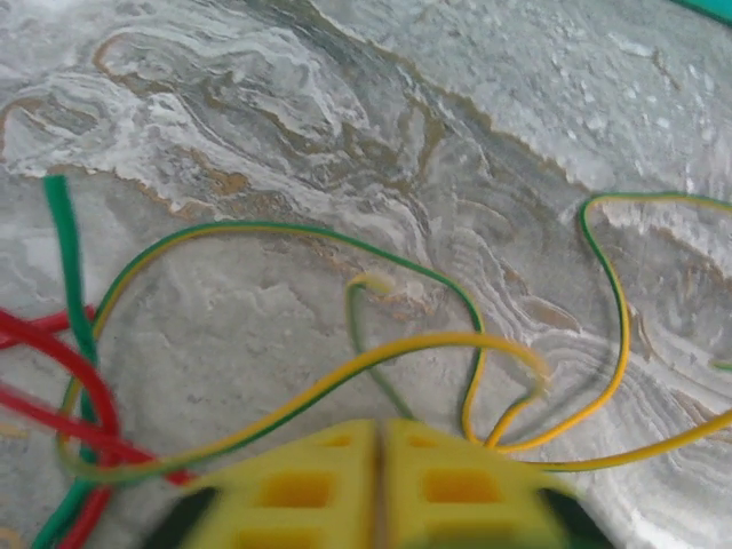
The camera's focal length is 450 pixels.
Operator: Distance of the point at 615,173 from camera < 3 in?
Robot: no
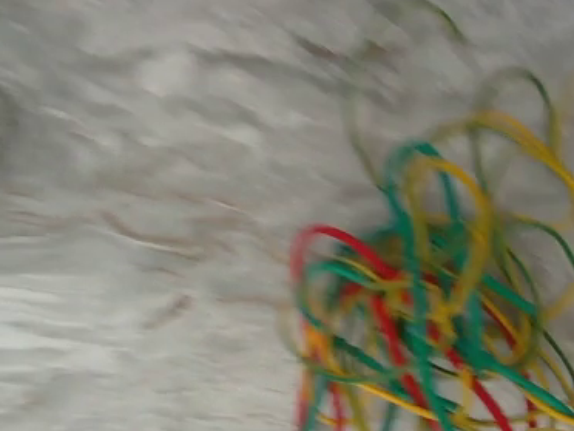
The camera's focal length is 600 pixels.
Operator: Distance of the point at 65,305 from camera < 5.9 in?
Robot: no
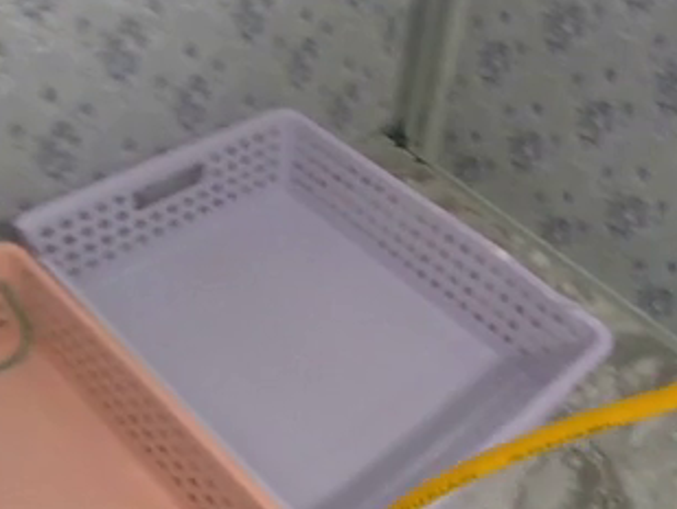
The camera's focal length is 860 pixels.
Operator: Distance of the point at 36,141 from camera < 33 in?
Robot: yes
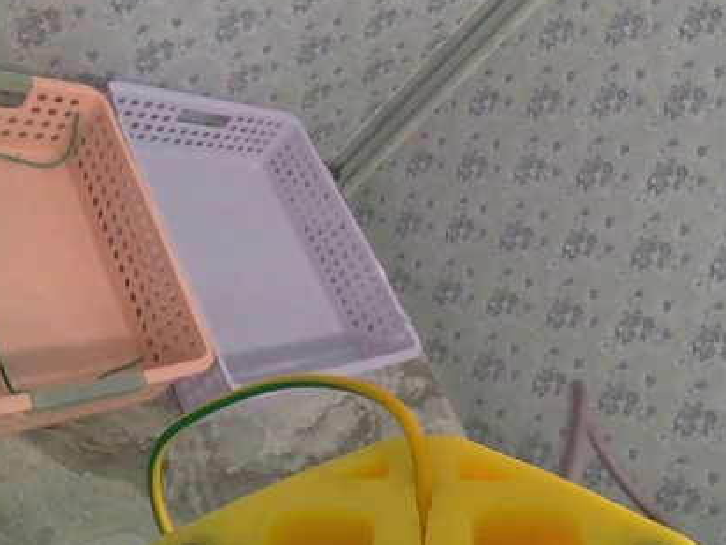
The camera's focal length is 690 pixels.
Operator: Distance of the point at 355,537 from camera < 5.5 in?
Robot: yes
